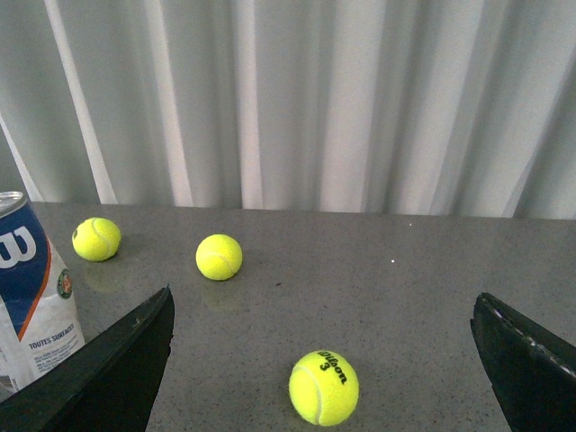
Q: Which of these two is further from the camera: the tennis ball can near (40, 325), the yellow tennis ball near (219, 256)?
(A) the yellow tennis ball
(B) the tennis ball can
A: A
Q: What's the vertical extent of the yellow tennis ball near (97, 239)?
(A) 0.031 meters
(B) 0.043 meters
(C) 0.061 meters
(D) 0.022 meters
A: C
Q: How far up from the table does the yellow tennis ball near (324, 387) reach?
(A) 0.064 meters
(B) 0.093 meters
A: A
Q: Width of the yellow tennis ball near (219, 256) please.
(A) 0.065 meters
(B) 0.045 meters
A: A
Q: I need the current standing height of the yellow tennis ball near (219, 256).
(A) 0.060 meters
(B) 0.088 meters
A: A
